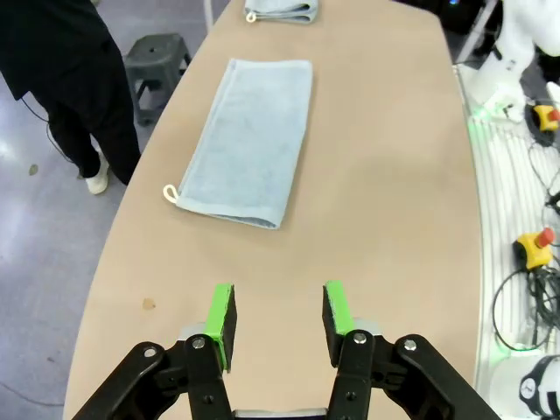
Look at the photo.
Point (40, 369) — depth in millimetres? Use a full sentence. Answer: The distance from the camera to point (40, 369) is 1086 millimetres.
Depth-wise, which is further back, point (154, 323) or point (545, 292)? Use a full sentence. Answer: Given point (154, 323) and point (545, 292), the farther one from the lens is point (545, 292).
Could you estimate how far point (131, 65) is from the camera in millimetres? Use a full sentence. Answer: Relative to the camera, point (131, 65) sits at a depth of 1267 millimetres.
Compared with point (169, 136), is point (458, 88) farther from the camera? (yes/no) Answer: yes
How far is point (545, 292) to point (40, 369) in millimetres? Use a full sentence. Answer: distance from point (545, 292) to point (40, 369) is roughly 1928 millimetres
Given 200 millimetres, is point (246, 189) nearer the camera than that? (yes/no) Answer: no
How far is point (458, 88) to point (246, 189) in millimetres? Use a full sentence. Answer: The distance of point (458, 88) from point (246, 189) is about 543 millimetres.
